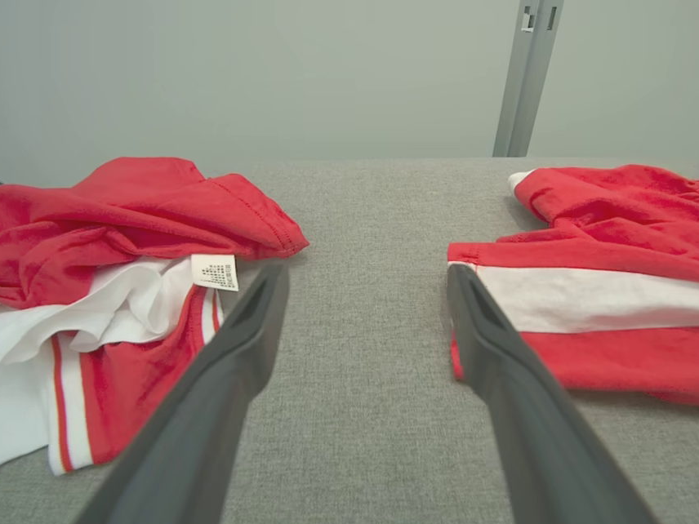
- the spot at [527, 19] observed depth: 0.626 m
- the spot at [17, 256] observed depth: 0.206 m
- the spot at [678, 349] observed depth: 0.195 m
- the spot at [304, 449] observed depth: 0.183 m
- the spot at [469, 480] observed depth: 0.171 m
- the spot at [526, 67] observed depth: 0.670 m
